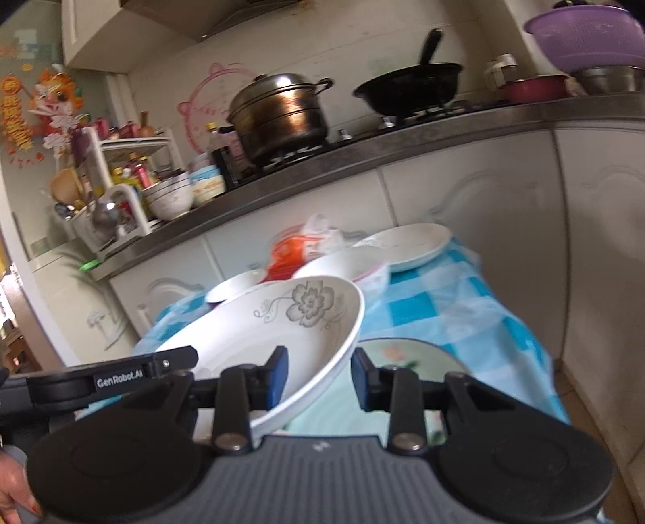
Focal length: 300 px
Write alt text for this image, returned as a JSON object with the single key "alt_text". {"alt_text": "Wrist-camera view of a black gripper at a flower-patterned white bowl on a checked tablecloth, with a kitchen counter and stove behind"}
Determine whether the pale green plate located at <407, 354> is positioned at a distance of less than 10 cm from the camera. Format: JSON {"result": false}
Find the distance between the spot at pixel <477, 186> and the camera. (Unit: cm) Format: JSON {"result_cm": 52.4}
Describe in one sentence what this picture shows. A black gripper reaches toward a white bowl with a grey flower design on a table with a blue-and-white checked cloth, in a kitchen with white cabinets and pots on a stove.
What's the length of the vector from the pale green plate located at <407, 354> to the spot at pixel <221, 73>? (Unit: cm) Format: JSON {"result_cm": 120.4}
